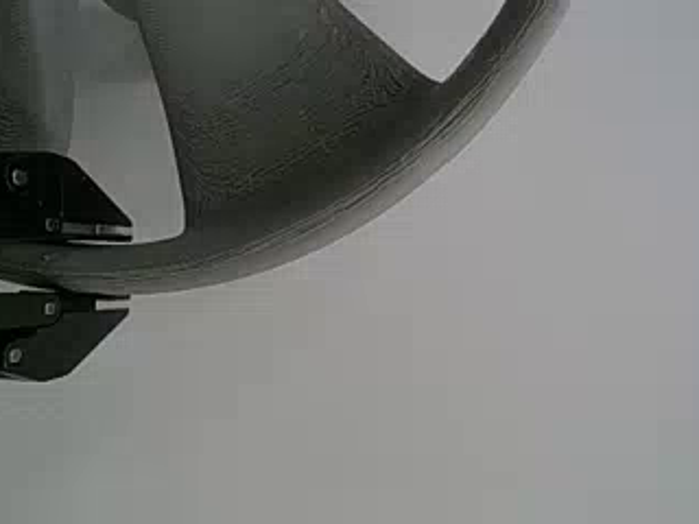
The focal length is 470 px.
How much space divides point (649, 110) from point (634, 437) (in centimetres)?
16.0

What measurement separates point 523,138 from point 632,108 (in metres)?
0.058

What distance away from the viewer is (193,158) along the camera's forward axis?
0.130 meters

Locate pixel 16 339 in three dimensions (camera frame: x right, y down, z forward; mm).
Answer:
(-76, 18, 102)

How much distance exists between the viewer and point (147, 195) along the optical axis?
0.742ft

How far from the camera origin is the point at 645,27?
25.1 centimetres

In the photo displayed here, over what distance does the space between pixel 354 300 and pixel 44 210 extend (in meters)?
0.140

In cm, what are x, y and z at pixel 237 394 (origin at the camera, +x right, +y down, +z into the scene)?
(-5.2, 6.1, 21.4)

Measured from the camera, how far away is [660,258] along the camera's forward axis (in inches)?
9.24

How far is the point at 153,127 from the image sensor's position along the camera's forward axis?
0.758ft

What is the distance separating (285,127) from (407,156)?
40 millimetres

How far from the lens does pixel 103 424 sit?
0.208 metres

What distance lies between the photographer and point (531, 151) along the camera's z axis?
0.784 feet

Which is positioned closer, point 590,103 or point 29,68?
point 29,68

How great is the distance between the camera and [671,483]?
22.0 cm

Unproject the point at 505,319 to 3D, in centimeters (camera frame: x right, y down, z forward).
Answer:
(7.3, 2.7, 22.6)

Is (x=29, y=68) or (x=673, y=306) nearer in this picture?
(x=29, y=68)

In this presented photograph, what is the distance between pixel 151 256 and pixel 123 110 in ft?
0.512

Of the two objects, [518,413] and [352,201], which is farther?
[518,413]

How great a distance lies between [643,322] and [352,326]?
0.137m

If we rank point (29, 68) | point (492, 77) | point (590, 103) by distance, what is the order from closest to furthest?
point (492, 77) < point (29, 68) < point (590, 103)

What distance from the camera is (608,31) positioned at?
9.85 inches

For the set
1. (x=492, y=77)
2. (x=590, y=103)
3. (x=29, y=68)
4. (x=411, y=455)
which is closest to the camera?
(x=492, y=77)
